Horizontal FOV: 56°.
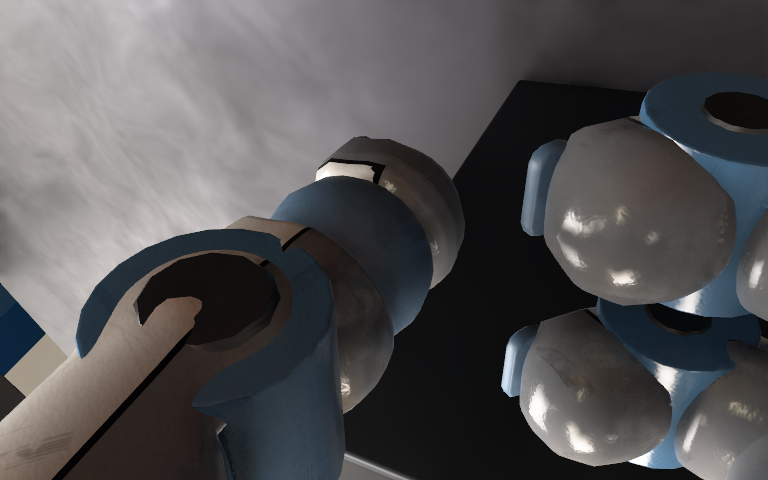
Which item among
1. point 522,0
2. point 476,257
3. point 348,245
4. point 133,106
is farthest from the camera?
point 133,106

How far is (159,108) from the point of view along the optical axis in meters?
0.405

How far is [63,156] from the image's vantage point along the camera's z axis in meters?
0.506

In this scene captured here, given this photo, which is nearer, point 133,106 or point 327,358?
point 327,358

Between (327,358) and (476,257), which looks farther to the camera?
(476,257)

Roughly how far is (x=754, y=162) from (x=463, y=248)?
0.142 metres

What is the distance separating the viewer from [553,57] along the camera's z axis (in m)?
0.258

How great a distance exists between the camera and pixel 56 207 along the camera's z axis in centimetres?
57.6

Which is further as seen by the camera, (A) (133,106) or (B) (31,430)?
(A) (133,106)

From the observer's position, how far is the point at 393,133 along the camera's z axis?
0.326m

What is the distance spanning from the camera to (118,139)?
452mm

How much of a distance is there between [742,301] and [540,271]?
11.9 cm

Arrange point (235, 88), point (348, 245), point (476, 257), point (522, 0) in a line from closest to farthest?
point (348, 245), point (476, 257), point (522, 0), point (235, 88)

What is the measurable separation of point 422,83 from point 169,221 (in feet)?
0.860

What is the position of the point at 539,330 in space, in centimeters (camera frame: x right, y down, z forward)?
(2.2, 1.3, 10.3)

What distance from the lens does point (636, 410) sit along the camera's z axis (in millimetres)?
93

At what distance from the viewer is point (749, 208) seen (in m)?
0.075

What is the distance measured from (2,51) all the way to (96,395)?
453 millimetres

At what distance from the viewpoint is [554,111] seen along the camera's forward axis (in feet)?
0.825

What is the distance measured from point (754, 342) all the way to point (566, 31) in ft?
0.577

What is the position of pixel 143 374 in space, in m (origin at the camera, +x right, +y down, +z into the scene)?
(-0.022, 0.012, 0.067)

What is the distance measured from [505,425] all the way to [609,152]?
0.348ft

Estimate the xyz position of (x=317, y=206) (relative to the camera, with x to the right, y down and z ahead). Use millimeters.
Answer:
(-8, -4, 92)
